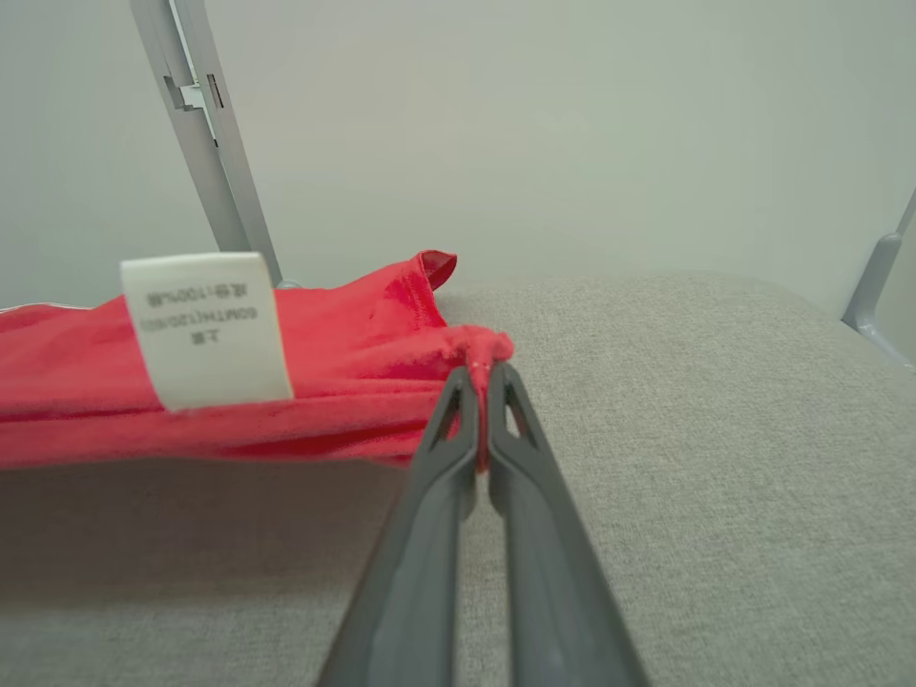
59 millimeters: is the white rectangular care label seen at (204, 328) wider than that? no
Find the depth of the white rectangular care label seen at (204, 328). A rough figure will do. 93 millimeters
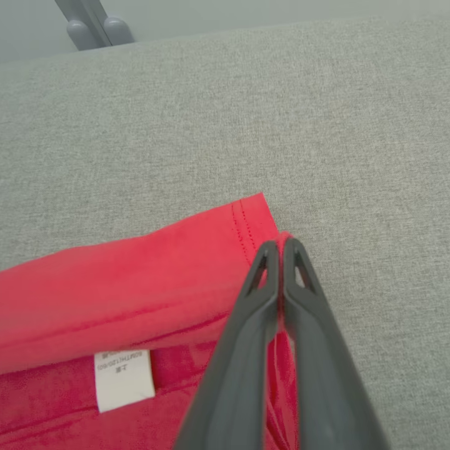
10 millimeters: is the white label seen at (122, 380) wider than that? yes
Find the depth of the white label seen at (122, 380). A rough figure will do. 147 millimeters
